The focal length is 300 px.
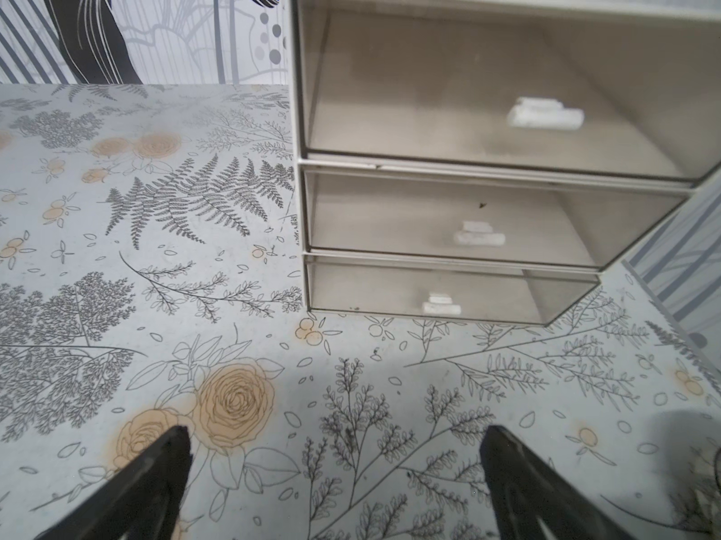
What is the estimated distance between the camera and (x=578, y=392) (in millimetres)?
176

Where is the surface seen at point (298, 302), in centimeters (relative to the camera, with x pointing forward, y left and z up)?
(18.8, 4.0, -1.9)

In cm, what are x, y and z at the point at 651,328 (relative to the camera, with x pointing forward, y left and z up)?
(20.8, -18.3, -3.5)

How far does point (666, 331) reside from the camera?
20.7 cm

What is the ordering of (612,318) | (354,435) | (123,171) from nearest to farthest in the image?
1. (354,435)
2. (612,318)
3. (123,171)

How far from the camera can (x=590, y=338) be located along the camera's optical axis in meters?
0.198

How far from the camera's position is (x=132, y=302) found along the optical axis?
6.83 inches

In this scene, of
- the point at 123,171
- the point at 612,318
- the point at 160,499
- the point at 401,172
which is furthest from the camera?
the point at 123,171

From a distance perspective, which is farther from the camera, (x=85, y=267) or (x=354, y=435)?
(x=85, y=267)

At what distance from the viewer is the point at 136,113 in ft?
0.957

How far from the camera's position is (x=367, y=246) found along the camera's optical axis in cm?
14.5

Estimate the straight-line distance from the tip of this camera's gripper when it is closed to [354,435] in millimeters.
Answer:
59

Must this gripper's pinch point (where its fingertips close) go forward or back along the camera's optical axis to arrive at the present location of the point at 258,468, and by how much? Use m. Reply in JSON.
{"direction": "forward", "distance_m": 0.040}

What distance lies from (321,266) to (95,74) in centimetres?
42.1

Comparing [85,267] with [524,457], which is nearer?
[524,457]

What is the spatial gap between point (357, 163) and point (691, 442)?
0.697 feet

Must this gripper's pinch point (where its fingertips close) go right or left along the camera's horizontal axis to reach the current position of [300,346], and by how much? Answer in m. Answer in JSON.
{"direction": "left", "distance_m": 0.028}

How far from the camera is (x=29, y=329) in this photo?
0.512 ft

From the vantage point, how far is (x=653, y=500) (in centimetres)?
15.0

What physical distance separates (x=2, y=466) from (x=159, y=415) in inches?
2.53

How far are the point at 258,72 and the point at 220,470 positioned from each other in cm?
41.0

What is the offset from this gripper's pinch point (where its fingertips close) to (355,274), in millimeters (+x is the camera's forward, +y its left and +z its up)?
(62, -4, 48)

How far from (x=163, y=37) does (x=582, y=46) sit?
427 millimetres

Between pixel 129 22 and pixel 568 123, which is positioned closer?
pixel 568 123

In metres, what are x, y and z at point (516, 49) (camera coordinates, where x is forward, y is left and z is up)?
(0.090, -0.044, 0.059)

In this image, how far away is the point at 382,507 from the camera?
13.3 centimetres

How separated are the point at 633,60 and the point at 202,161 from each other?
27.5cm
